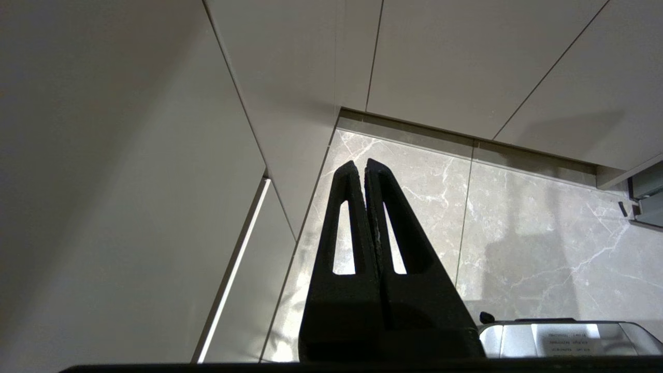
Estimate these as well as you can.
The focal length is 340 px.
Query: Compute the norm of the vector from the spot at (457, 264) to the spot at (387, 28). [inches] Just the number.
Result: 22.1
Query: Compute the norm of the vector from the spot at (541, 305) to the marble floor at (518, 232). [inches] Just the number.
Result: 7.0
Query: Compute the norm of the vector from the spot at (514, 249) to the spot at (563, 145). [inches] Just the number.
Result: 10.6
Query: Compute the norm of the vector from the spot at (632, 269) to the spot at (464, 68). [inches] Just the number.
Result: 26.4
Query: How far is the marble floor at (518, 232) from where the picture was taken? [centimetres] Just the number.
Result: 83.7
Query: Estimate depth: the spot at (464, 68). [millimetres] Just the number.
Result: 636
